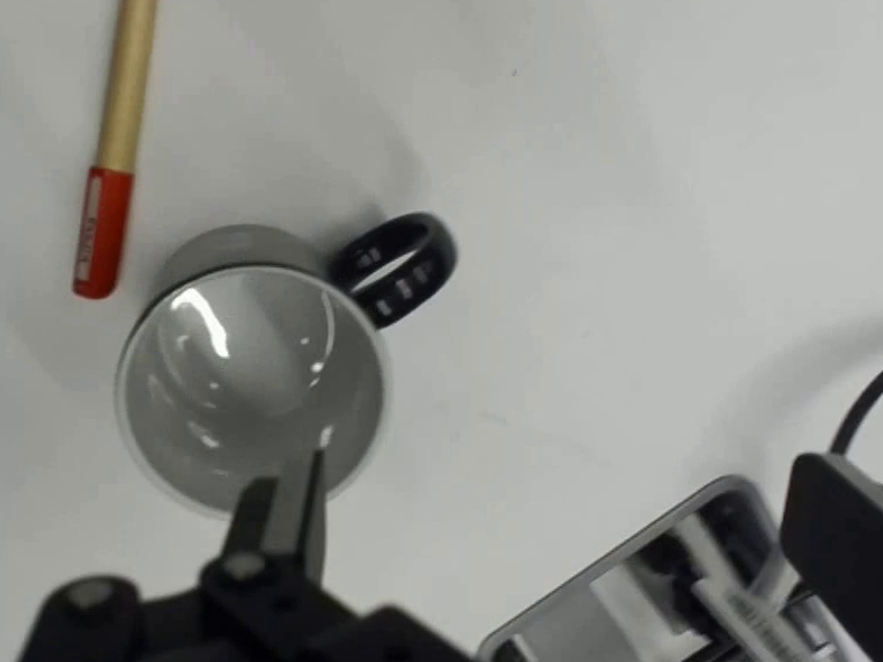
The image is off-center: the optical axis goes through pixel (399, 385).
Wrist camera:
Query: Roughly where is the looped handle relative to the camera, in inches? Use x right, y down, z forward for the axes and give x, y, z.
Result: (0.2, -2.0, 11.7)
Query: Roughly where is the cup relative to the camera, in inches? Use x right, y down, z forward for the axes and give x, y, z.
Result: (-2.3, -0.3, 13.3)
